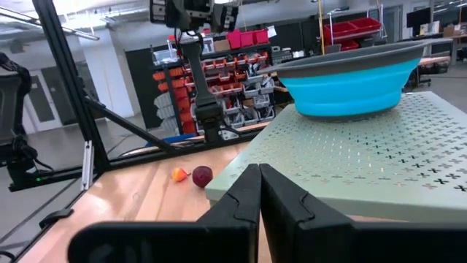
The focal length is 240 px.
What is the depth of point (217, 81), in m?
2.351
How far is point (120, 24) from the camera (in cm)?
462.4
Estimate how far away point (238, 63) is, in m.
2.279
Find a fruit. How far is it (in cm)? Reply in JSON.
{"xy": [201, 172], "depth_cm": 51.1}
